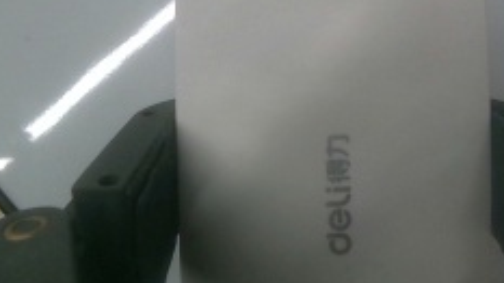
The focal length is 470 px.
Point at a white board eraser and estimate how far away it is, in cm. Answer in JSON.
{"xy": [334, 83], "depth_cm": 9.3}
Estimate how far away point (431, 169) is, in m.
0.092
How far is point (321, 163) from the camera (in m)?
0.091
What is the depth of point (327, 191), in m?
0.090
